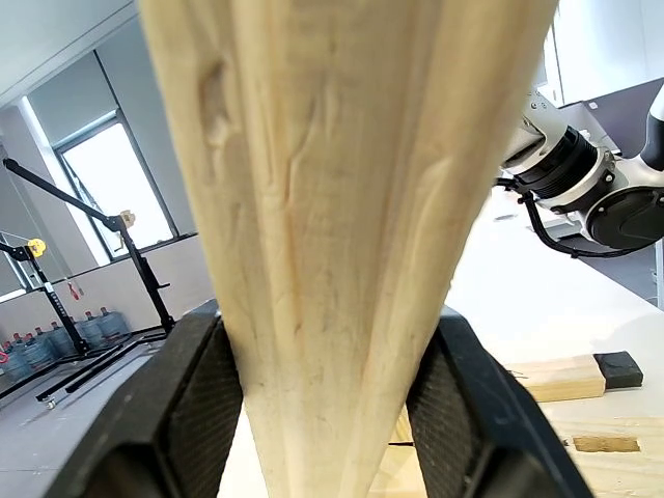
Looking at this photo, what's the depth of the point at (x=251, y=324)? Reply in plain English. The depth is 6.4 centimetres.
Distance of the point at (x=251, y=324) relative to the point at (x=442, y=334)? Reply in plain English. Around 4.0 centimetres, point to point.
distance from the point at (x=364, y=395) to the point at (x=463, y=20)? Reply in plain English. It comes to 6.9 centimetres.
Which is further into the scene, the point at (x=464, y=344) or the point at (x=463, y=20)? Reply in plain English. The point at (x=464, y=344) is deeper.
